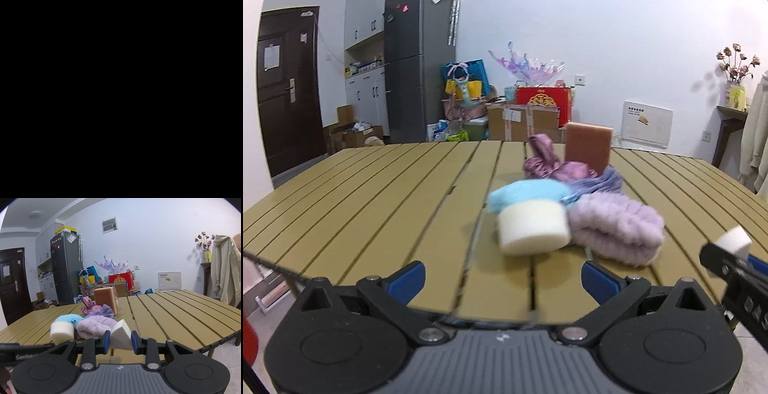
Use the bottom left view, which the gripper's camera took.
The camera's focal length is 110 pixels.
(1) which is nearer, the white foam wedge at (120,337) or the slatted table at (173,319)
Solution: the white foam wedge
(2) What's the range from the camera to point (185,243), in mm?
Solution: 1538 mm
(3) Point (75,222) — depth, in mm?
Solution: 2046 mm
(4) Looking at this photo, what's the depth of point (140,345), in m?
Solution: 0.091 m
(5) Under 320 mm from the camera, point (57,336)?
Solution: yes
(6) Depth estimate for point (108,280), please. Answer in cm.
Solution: 202.8 cm
